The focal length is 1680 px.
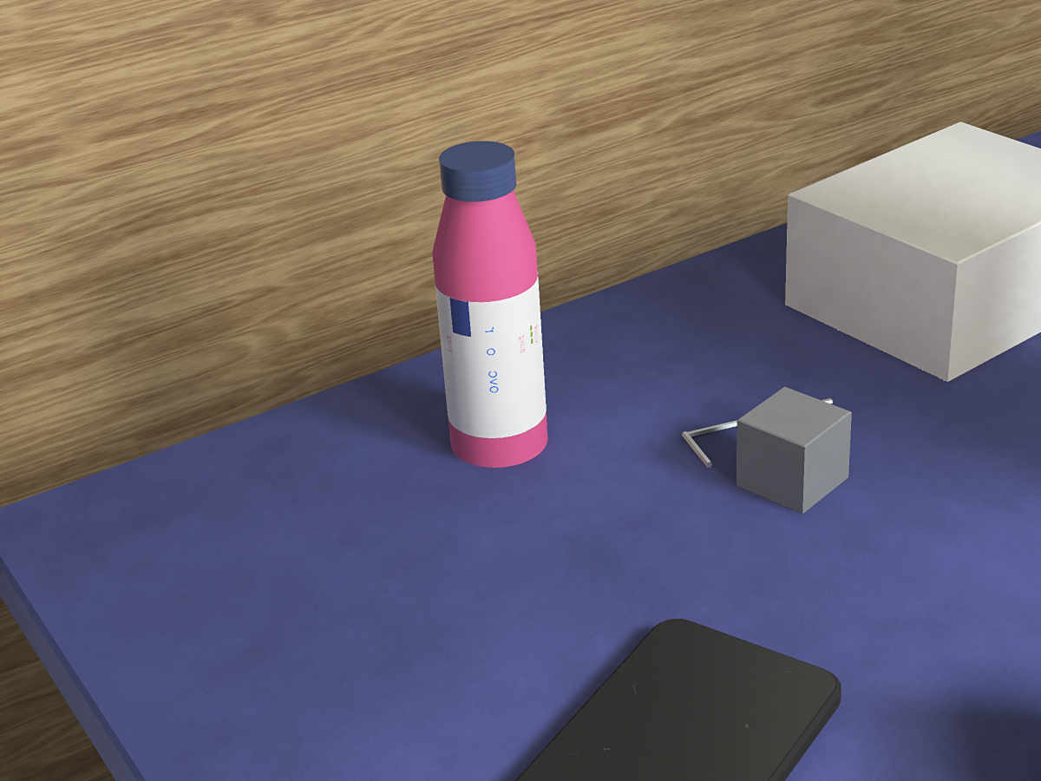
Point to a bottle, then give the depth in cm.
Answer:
[488, 310], 67.6 cm

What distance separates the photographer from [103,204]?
1033 mm

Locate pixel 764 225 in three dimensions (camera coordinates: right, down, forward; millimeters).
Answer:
(197, -133, 1355)

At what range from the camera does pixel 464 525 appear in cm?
68.1

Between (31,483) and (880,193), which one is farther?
(31,483)

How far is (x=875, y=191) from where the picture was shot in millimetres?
787

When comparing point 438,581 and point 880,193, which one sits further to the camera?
point 880,193

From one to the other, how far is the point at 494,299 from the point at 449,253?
0.085ft

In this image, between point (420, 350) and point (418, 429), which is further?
point (420, 350)

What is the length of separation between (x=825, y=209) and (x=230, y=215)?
0.452m

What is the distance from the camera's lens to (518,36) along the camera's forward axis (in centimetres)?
114.9

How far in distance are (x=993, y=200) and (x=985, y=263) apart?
50 millimetres

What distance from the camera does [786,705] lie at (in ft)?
1.858

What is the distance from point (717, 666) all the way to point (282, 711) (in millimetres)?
154

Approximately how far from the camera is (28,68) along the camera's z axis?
972mm

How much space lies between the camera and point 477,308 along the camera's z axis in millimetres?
676

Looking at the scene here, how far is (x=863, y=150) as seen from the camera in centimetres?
138.2

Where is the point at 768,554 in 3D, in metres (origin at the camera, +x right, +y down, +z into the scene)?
(0.096, 0.064, 0.652)
